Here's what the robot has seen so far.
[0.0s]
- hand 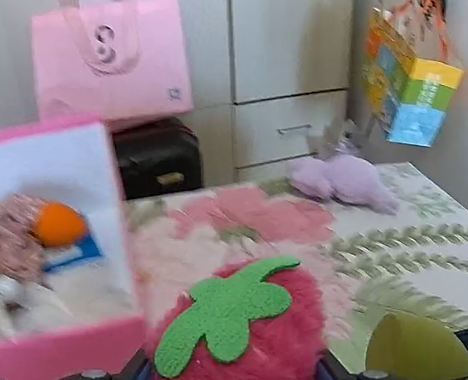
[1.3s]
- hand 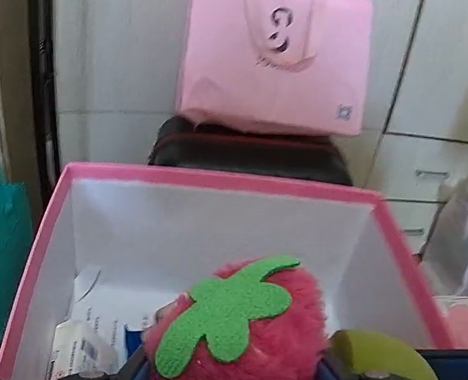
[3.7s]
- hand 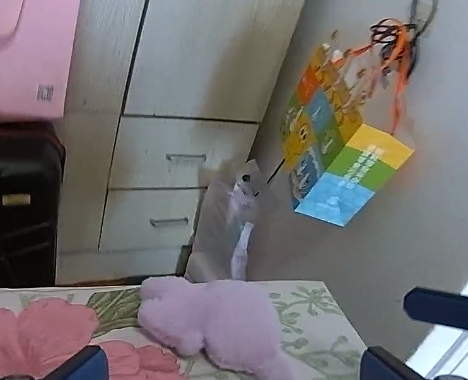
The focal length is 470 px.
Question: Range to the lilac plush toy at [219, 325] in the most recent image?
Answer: 0.302 meters

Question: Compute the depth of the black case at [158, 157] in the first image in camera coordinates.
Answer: 0.937 meters

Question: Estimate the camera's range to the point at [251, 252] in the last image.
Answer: 1.172 meters

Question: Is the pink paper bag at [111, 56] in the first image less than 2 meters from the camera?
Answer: yes

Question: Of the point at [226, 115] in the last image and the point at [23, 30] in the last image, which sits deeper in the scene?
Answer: the point at [226, 115] in the last image

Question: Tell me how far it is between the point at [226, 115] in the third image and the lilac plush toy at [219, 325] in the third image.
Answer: 0.822 meters

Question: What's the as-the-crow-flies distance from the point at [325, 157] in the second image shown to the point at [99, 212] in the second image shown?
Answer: 0.601 meters

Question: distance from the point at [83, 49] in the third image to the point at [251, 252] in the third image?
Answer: 0.634 meters

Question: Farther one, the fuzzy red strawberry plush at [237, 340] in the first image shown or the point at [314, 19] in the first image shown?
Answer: the point at [314, 19] in the first image shown

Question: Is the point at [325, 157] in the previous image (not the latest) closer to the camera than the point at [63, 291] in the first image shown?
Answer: no

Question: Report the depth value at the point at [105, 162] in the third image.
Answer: 1.008 meters

